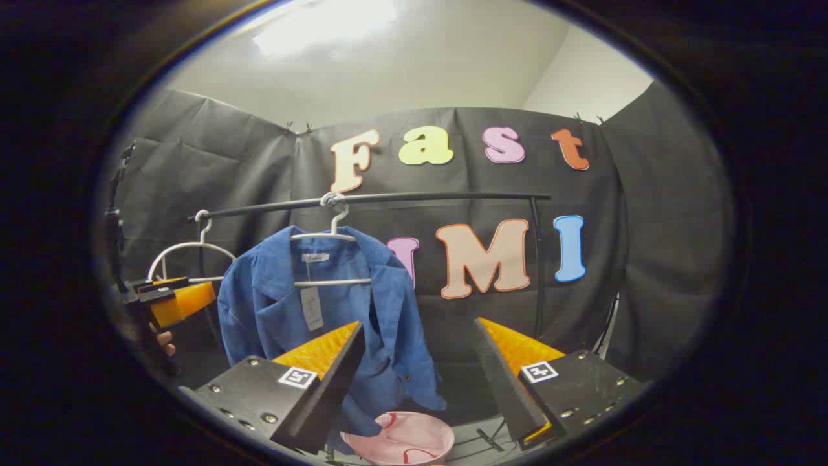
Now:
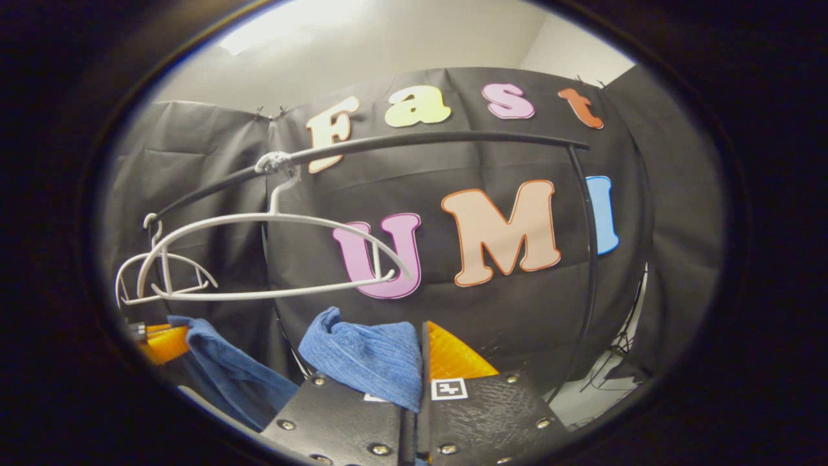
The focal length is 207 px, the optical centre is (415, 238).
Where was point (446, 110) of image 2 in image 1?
[449, 153]
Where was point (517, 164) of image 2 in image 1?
[500, 204]
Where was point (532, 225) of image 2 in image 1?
[507, 255]
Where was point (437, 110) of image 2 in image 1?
[442, 153]
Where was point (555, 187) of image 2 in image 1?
[529, 225]
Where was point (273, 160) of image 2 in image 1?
[332, 198]
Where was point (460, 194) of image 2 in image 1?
[451, 227]
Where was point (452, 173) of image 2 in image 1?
[447, 209]
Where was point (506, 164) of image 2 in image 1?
[491, 204]
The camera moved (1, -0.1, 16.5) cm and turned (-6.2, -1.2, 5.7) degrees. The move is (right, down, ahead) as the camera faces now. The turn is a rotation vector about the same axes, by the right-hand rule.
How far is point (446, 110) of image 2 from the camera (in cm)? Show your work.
Match in image 1: (449, 153)
Lens distortion: too large to triangulate
Depth ≈ 59.5 cm
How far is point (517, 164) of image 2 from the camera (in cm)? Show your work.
Match in image 1: (500, 204)
Lens distortion: too large to triangulate
Depth ≈ 55.0 cm
